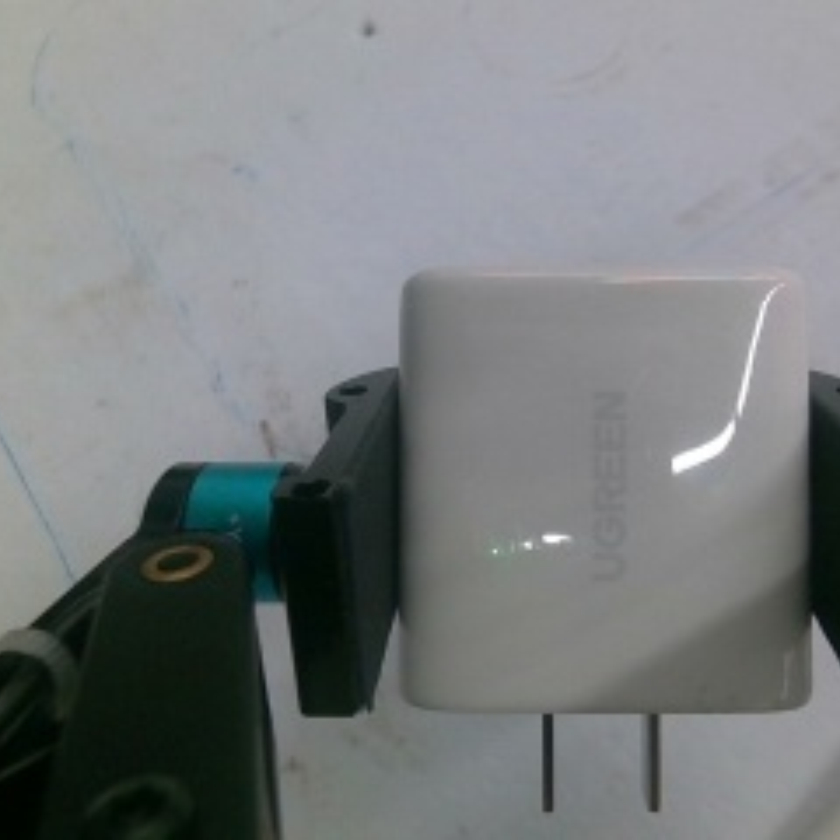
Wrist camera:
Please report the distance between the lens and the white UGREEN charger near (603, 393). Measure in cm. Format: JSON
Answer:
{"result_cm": 8.7}
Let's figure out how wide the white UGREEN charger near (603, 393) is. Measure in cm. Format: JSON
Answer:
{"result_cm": 4.7}
